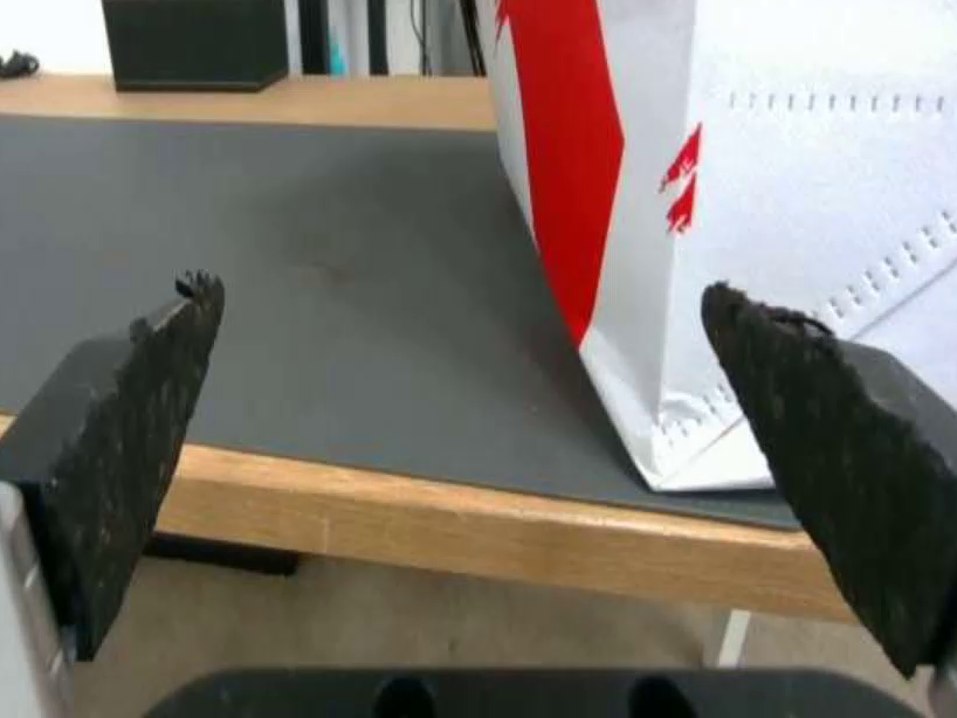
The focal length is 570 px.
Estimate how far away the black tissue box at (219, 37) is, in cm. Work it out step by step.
Real size ≈ 22.6 cm
Edge pixels: (107, 40), (285, 36)
Size in the image = √((285 − 107)² + (40 − 36)²) = 178 px
Depth = focal length × real size / size in the image = 570 × 22.6 / 178 = 72.4 cm
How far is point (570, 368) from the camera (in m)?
0.257
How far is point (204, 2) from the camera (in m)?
0.696
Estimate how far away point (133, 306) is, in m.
0.304
